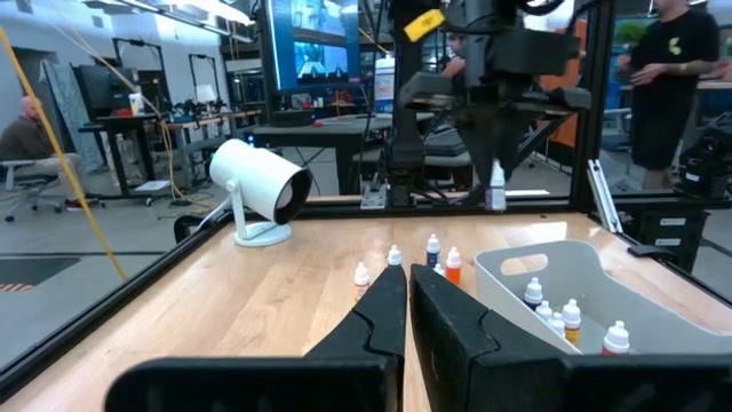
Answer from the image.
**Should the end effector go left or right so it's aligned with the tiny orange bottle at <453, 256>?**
right

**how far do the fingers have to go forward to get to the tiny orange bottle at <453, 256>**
34.0cm

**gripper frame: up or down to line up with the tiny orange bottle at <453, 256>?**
down

